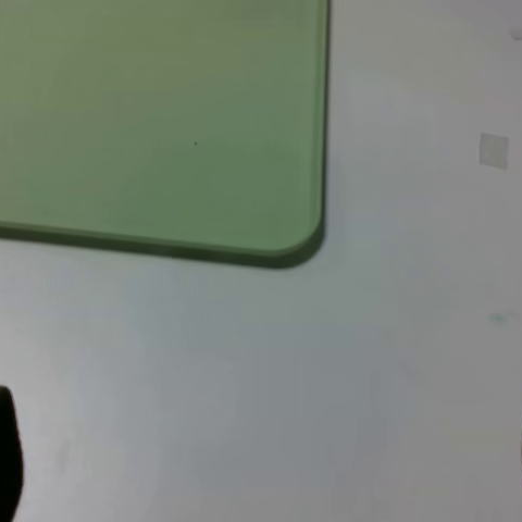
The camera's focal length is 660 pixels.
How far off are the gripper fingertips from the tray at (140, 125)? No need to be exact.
Approximately 0.34 m.
